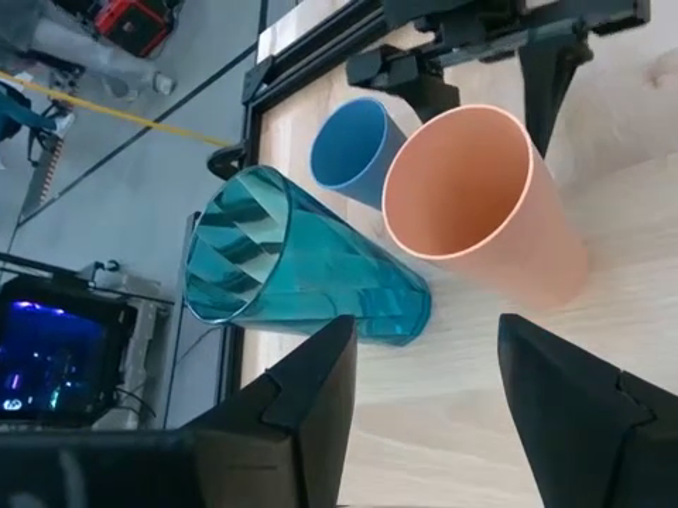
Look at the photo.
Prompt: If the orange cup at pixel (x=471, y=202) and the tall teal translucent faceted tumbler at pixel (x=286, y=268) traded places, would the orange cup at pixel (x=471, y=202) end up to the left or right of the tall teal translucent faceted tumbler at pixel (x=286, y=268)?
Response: left

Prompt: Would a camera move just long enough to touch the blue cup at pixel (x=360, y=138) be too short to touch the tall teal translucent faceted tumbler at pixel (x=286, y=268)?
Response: no

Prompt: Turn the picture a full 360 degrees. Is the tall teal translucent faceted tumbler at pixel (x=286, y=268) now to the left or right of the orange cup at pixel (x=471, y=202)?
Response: left

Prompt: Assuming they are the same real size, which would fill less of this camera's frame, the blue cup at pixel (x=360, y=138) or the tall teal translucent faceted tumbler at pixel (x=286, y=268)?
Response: the blue cup

